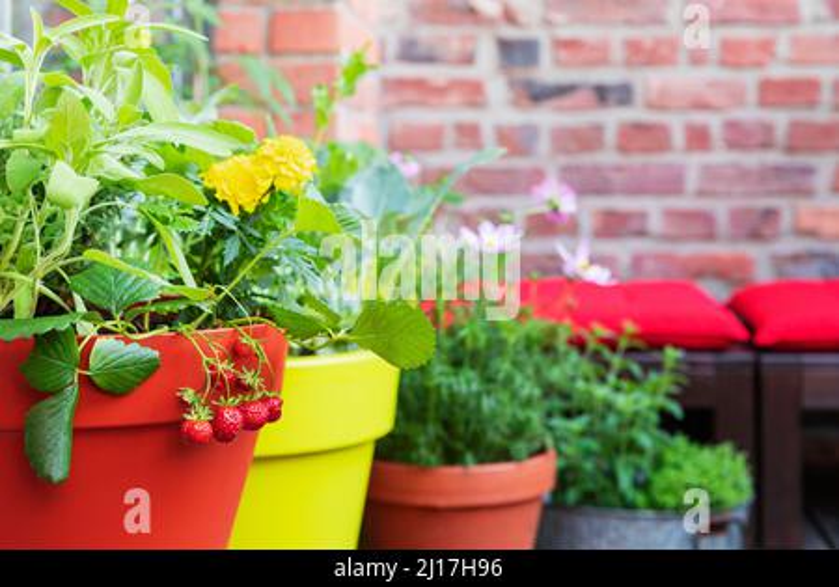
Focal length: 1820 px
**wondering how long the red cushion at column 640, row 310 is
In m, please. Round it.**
0.3 meters

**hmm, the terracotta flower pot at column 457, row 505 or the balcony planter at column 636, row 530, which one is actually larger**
the balcony planter

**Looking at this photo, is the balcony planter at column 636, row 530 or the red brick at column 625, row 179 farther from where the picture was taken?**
the red brick

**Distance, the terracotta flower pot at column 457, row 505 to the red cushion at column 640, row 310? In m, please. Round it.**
0.6 meters

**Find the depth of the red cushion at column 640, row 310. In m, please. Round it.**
2.7 meters

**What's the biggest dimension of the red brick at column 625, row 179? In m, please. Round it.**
0.2 meters

